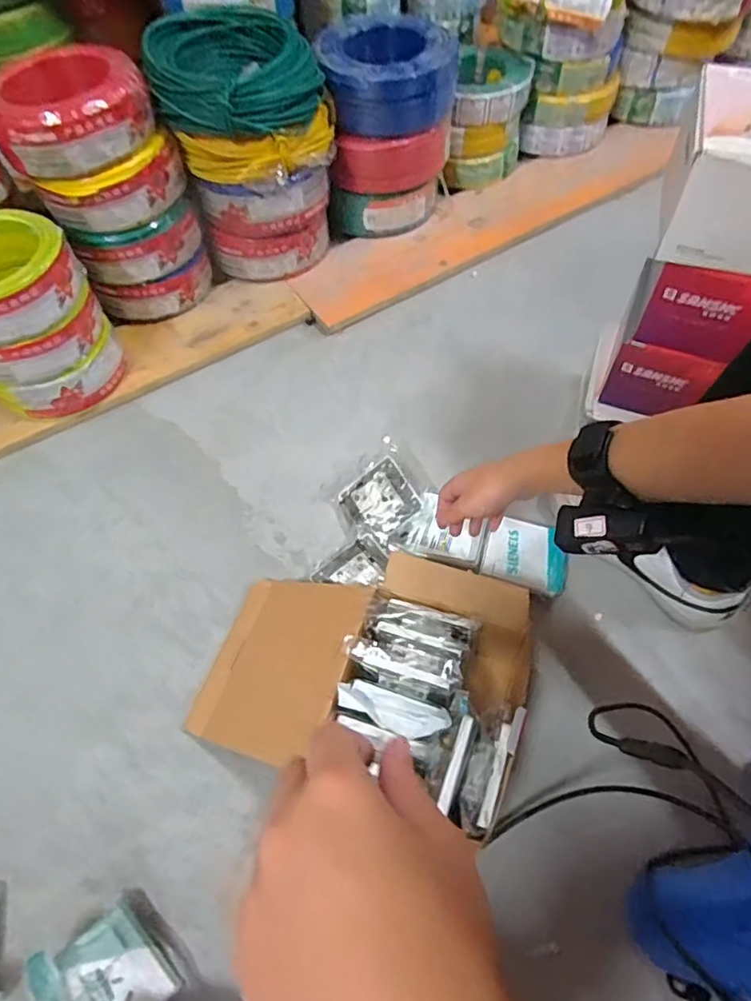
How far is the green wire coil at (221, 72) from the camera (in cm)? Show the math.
Edge pixels: (143, 71), (322, 71)
Physical size ≈ 24.4 cm
Size in the image = 322 - 143 = 179 px
Focal length ≈ 580 px
Depth = focal length * physical size / size in the image = 580 * 24.4 / 179 = 79.1 cm
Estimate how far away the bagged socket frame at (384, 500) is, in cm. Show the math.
Edge pixels: (346, 529), (406, 473)
Physical size ≈ 10.2 cm
Size in the image = sqrt((406 - 346)^2 + (529 - 473)^2) = 82 px
Depth = focal length * physical size / size in the image = 580 * 10.2 / 82 = 72.1 cm
